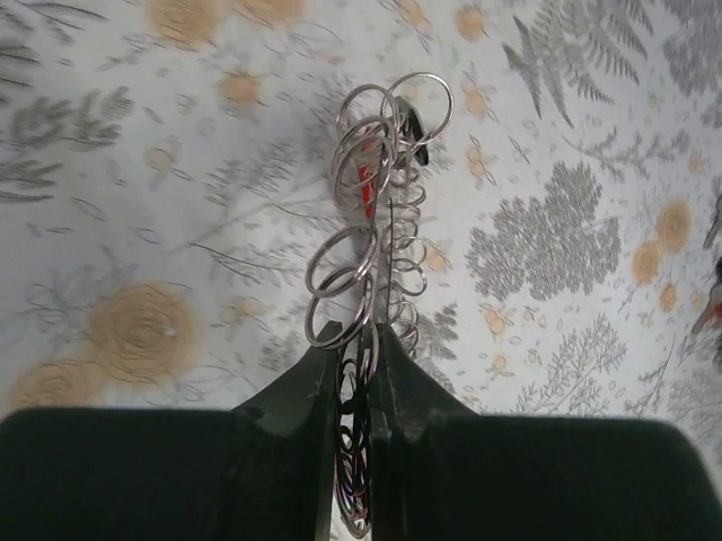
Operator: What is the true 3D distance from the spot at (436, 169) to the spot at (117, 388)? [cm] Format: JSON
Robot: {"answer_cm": 19.2}
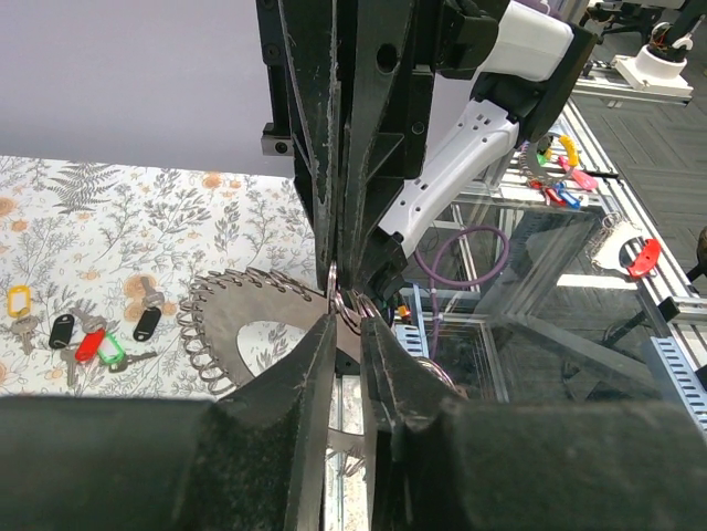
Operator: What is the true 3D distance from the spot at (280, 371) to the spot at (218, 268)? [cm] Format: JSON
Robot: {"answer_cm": 53.1}
